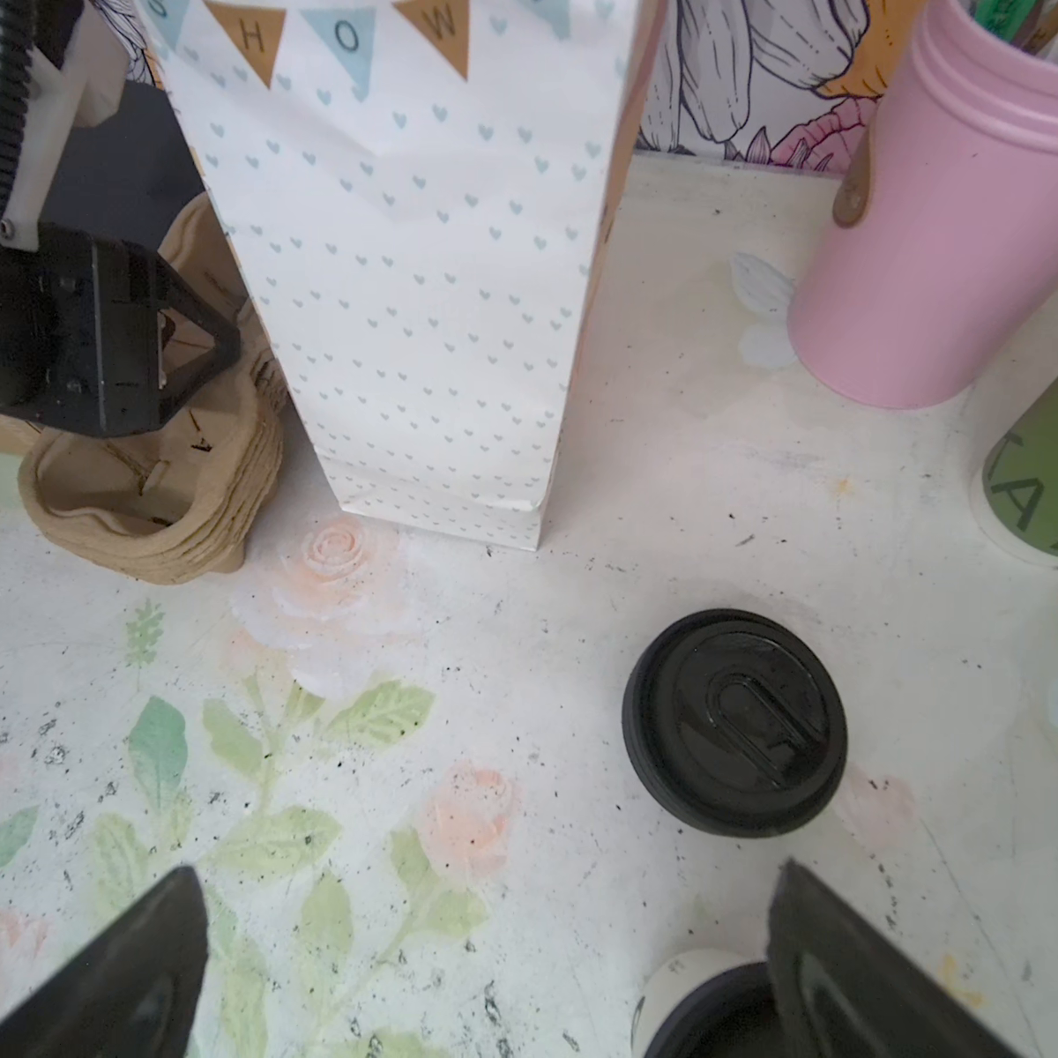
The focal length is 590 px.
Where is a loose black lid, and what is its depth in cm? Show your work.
Pixel: (734, 724)
Edge pixels: (661, 805), (810, 649)
Size in pixels = √((810 − 661)² + (805 − 649)²) = 216 px
True size ≈ 8.7 cm
Depth = focal length × true size / size in pixels = 590 × 8.7 / 216 = 23.8 cm
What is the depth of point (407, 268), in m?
0.168
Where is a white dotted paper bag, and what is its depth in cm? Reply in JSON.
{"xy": [417, 274], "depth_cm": 16.9}
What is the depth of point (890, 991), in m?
0.067
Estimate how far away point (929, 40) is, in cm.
21.8
